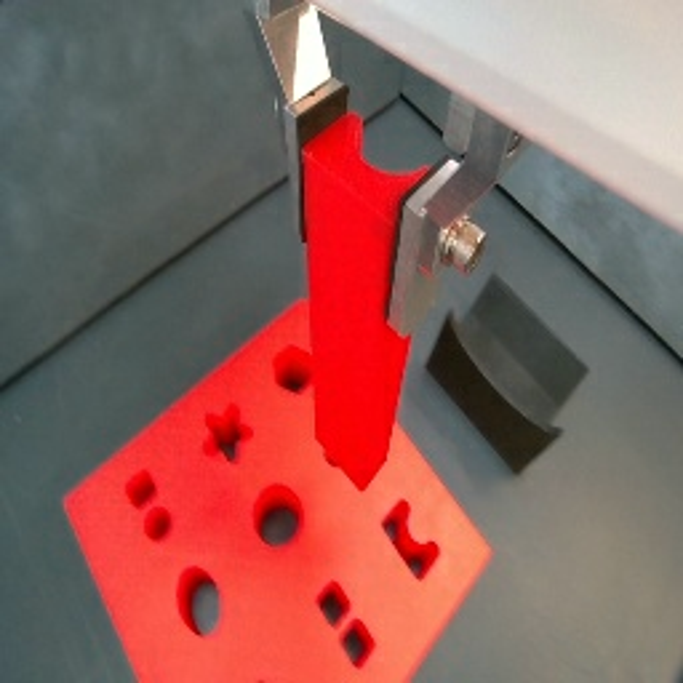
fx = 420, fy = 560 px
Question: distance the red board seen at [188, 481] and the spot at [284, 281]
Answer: 202mm.

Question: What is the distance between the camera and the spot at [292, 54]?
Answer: 121mm.

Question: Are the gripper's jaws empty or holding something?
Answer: Holding something red

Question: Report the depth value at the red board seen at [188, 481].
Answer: 311mm.

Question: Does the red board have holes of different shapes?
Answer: Yes, it does

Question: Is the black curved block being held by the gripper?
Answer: No, it isn't

